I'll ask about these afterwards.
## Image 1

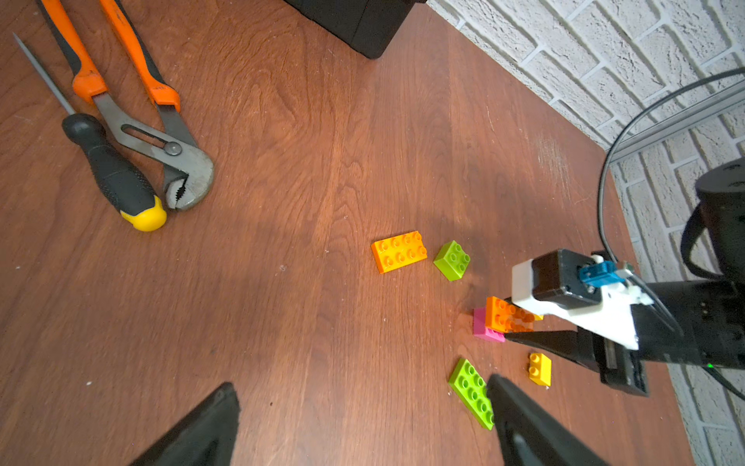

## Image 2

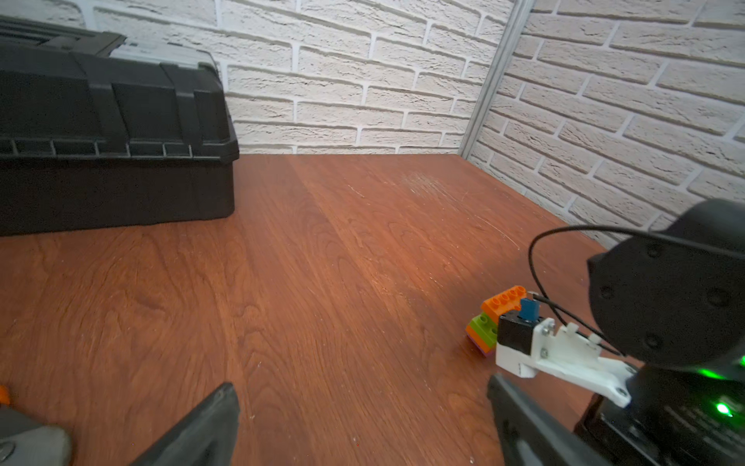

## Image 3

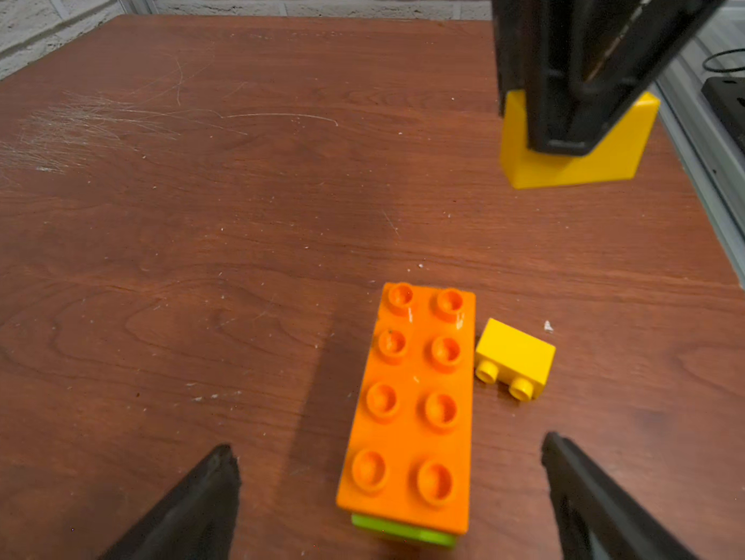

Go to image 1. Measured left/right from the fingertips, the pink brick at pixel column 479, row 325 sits 5.3 inches to the right.
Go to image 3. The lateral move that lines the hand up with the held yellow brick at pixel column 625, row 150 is 2.3 inches to the right.
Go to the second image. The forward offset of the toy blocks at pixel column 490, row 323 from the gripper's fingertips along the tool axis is 6.2 inches.
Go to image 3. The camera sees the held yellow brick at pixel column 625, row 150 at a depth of 3.6 inches.
